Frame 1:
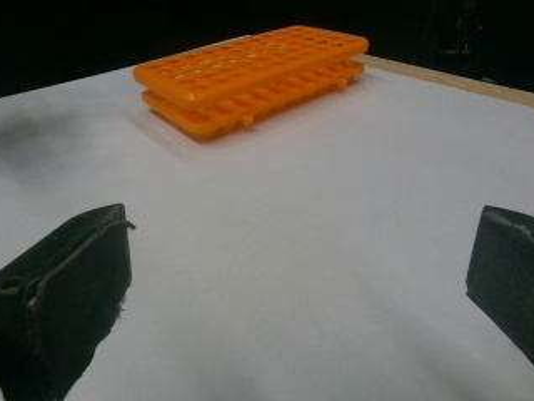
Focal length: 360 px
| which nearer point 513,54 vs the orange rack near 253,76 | the orange rack near 253,76 |
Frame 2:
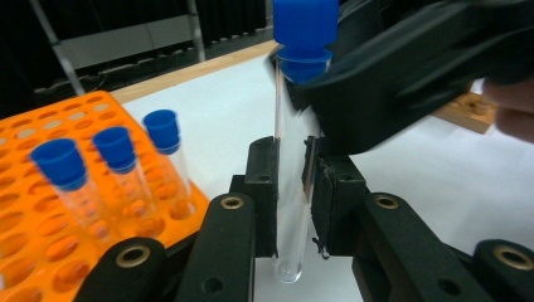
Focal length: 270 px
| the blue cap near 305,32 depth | 56 millimetres |
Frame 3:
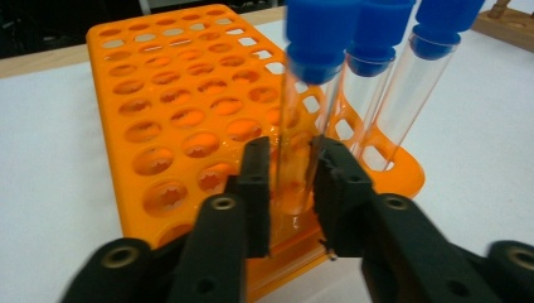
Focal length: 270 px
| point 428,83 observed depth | 94 millimetres |
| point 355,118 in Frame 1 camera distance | 365 millimetres |
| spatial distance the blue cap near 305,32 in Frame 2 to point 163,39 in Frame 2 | 1865 millimetres |
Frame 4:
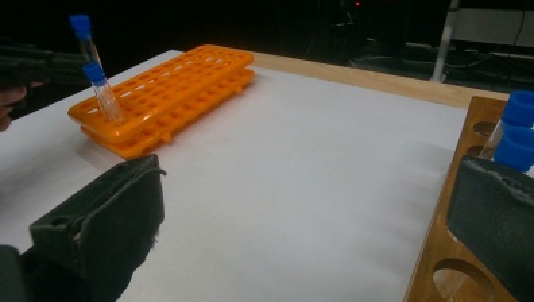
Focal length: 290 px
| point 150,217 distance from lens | 81 millimetres |
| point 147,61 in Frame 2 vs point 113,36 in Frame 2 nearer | point 113,36 in Frame 2 |
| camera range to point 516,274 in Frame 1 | 76 millimetres |
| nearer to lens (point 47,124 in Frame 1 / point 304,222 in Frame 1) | point 304,222 in Frame 1 |
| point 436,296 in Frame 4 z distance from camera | 116 millimetres |
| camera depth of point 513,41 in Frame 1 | 1605 millimetres |
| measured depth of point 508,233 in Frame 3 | 153 millimetres |
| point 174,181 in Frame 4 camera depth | 320 millimetres |
